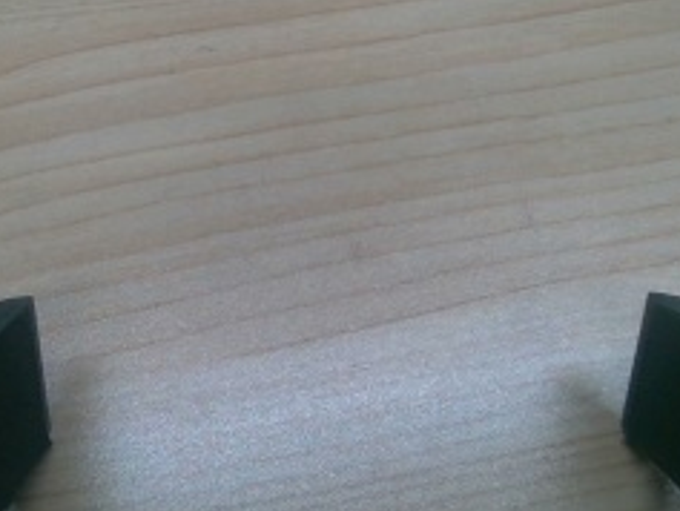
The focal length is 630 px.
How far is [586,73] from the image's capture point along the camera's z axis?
151mm

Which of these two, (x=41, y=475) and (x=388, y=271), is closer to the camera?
(x=41, y=475)

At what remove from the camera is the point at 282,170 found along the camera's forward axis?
0.132 metres

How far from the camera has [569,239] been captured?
0.427 feet

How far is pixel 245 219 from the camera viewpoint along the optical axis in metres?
0.125

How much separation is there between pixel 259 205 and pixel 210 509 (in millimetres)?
59

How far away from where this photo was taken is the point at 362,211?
0.129 meters

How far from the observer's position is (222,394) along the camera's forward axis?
0.108m

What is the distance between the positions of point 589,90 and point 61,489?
137 mm

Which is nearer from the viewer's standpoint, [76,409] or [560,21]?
[76,409]

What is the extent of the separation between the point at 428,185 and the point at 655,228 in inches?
1.81

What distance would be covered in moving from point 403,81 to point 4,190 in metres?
0.090

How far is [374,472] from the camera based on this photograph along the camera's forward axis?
0.105 metres

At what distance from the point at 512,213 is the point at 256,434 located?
0.223 ft

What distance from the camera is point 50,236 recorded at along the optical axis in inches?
4.69

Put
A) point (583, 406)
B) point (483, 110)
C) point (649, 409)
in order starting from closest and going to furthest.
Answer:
point (649, 409), point (583, 406), point (483, 110)

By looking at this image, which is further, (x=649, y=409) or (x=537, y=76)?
(x=537, y=76)

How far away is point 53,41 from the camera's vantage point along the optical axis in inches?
5.62

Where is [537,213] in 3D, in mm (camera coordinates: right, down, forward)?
(40, -8, 132)

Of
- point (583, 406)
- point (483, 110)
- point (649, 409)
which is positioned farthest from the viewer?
point (483, 110)

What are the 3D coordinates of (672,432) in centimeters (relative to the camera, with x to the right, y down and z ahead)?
(4.4, 2.4, 8.7)

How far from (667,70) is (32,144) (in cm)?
14.4

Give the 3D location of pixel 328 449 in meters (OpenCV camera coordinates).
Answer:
(-0.002, 0.033, 0.106)
